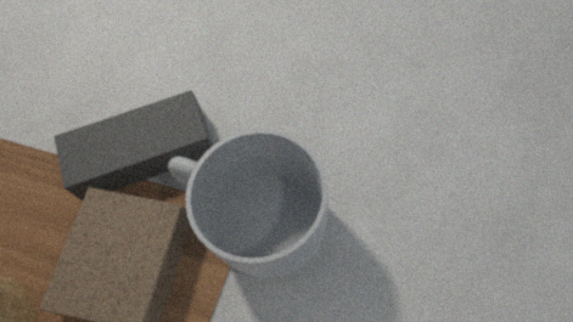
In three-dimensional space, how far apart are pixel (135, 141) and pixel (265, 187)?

Approximately 9.8 centimeters

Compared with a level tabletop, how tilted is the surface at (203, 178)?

Approximately 89 deg

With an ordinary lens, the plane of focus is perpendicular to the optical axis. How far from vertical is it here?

Approximately 66 deg

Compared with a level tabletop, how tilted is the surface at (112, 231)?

Approximately 0 deg

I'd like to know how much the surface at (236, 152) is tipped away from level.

Approximately 89 deg

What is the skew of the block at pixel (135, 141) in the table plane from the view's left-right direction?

Approximately 19 deg

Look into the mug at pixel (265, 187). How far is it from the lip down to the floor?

Approximately 6.5 centimeters

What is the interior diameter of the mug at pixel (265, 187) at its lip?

Approximately 7.9 centimeters

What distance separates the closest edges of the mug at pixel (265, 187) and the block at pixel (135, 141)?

Approximately 1.8 centimeters

